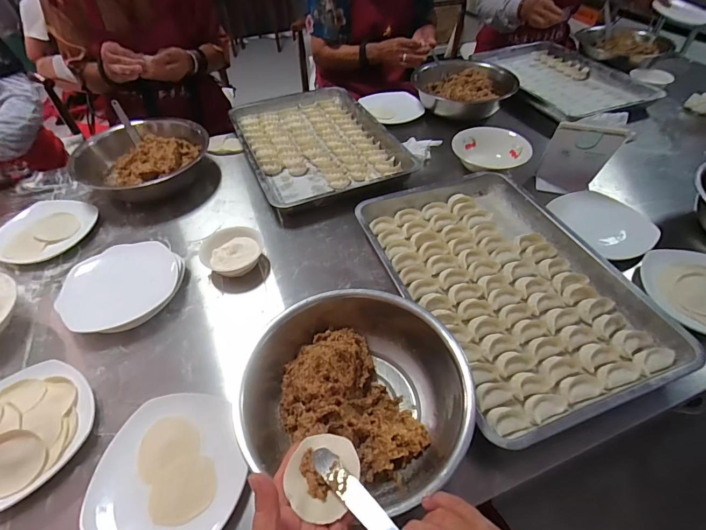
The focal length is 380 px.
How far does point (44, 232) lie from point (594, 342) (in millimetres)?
992

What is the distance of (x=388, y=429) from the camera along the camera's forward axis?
47.3 centimetres

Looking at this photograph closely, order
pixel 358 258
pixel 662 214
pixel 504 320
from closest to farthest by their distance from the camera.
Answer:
pixel 504 320 < pixel 358 258 < pixel 662 214

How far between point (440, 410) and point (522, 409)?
0.371 ft

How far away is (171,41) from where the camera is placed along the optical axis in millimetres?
997

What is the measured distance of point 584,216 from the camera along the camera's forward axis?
2.667 feet

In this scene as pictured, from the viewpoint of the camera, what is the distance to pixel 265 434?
1.487 feet

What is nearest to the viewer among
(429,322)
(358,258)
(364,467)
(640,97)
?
(364,467)

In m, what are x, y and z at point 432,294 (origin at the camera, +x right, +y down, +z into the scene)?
(0.128, 0.048, 0.607)

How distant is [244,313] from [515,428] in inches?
16.86

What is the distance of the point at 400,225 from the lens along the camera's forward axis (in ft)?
2.41

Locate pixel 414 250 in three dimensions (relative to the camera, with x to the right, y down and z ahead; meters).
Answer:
(0.111, -0.027, 0.686)

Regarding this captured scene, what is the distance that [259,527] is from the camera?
0.905 ft

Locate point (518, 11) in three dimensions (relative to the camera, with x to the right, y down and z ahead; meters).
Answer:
(0.541, -0.829, 1.233)

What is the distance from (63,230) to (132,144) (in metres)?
0.26

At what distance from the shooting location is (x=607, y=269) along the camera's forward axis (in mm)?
612

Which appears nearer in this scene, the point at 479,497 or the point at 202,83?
the point at 479,497

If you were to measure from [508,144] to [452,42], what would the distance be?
3.740 feet

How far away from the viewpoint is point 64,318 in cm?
57.9

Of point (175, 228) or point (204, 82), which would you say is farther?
point (204, 82)

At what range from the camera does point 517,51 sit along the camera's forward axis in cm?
125.9

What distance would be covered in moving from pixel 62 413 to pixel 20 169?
27.00 inches

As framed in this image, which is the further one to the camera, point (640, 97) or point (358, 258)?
point (640, 97)
